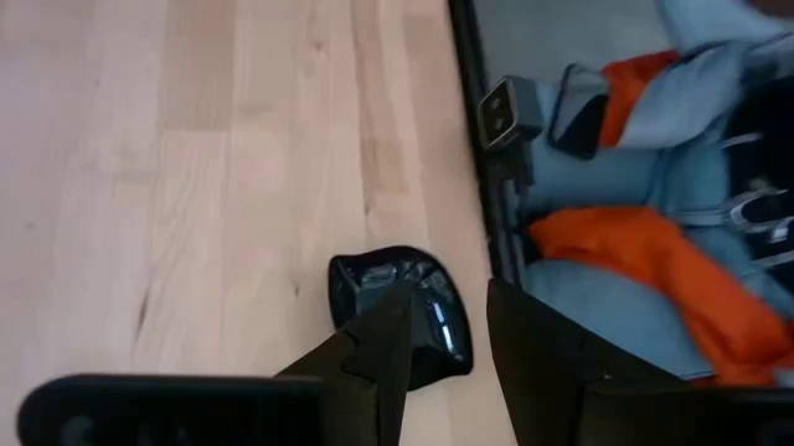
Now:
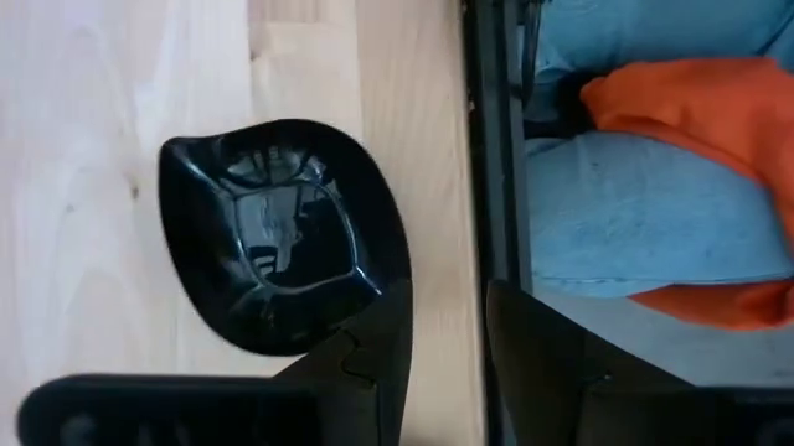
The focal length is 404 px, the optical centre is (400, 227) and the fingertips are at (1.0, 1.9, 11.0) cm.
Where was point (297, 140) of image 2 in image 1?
[404, 257]
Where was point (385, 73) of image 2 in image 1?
[440, 220]
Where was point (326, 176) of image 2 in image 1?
[419, 279]
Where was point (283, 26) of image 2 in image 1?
[382, 195]
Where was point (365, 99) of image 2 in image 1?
[430, 235]
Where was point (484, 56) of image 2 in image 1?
[494, 211]
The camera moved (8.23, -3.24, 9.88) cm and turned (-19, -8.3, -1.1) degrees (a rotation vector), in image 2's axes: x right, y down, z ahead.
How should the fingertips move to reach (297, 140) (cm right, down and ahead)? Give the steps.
Same point in image 1: (404, 257)
Lens distortion: small
Without the rotation = (404, 257) rotated by (19, 8.3, 1.1) degrees = (465, 121)
Disparity in x = 465 - 297 = 168 px
Pixels from centre = 465 - 400 = 65 px
Depth = (focal length * move right - pixels from centre * move ahead) / disparity = (404 * 8.23 - 65 * 9.88) / 168 = (3324.92 - 642.2) / 168 = 2682.72 / 168 = 16.0 cm
Right of the camera = (x - centre x) * depth / focal length = (297 - 400) * 16.0 / 404 = -4.1 cm
Down from the camera = (y - centre y) * depth / focal length = (140 - 227) * 16.0 / 404 = -3.4 cm
From the fingertips = (right, down, depth) - fingertips = (-4.1, -3.4, 16.0) - (1.0, 1.9, 11.0) = (-5.1, -5.3, 5.0) cm
If I closed now, would that point be between the fingertips? no
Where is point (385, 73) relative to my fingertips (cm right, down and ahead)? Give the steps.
Same point in image 1: (440, 220)
Lens distortion: small
Without the rotation = (440, 220) rotated by (19, 8.3, 1.1) degrees = (507, 79)
Disparity in x = 507 - 385 = 122 px
Pixels from centre = 507 - 400 = 107 px
Depth = (focal length * move right - pixels from centre * move ahead) / disparity = (404 * 8.23 - 107 * 9.88) / 122 = (3324.92 - 1057.16) / 122 = 2267.76 / 122 = 18.6 cm
Right of the camera = (x - centre x) * depth / focal length = (385 - 400) * 18.6 / 404 = -0.7 cm
Down from the camera = (y - centre y) * depth / focal length = (73 - 227) * 18.6 / 404 = -7.1 cm
From the fingertips = (right, down, depth) - fingertips = (-0.7, -7.1, 18.6) - (1.0, 1.9, 11.0) = (-1.7, -9.0, 7.6) cm
If I closed now, would that point be between the fingertips? no
